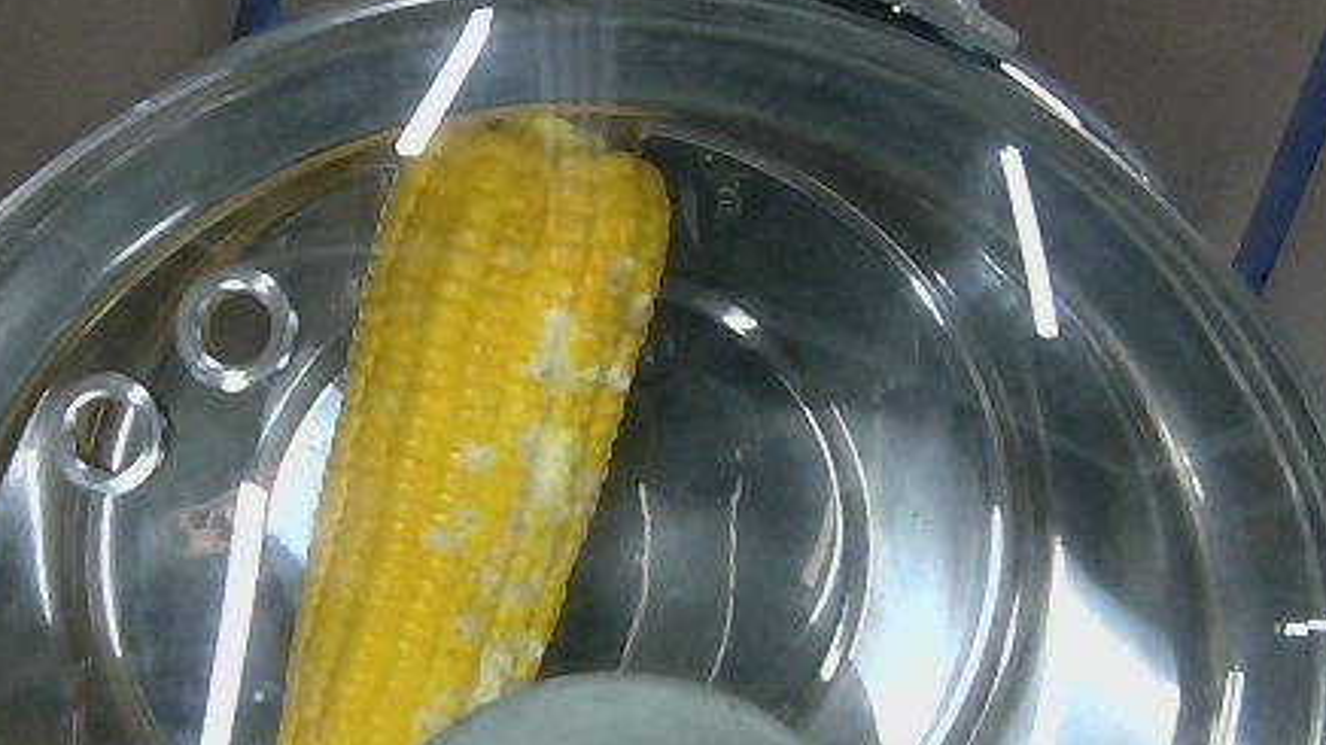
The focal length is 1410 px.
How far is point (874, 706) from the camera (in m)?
0.31
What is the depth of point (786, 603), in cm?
31.3
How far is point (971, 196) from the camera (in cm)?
21.1
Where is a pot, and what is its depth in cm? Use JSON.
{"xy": [980, 497], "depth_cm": 28.7}
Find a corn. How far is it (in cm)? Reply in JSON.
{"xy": [521, 247], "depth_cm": 23.3}
